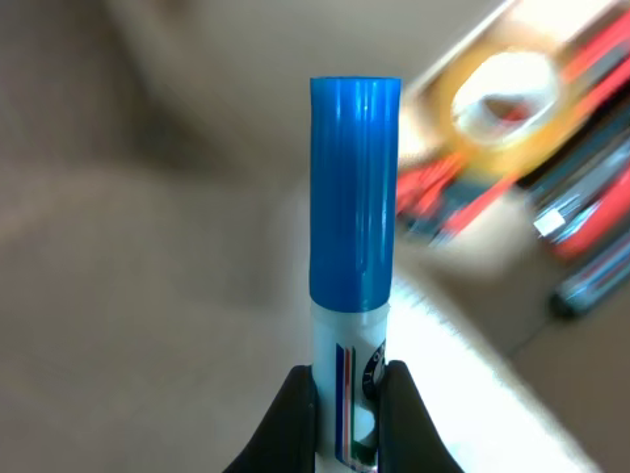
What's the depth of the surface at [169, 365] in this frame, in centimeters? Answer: Roughly 21.1 centimeters.
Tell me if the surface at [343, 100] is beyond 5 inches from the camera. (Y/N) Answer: N
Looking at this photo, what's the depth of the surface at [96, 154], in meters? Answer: Close to 0.193 meters.
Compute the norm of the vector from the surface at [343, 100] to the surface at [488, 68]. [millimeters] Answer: Close to 127 millimeters.
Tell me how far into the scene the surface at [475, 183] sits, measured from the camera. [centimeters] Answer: 18.4 centimeters or so.
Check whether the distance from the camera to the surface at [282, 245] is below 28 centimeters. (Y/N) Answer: Y
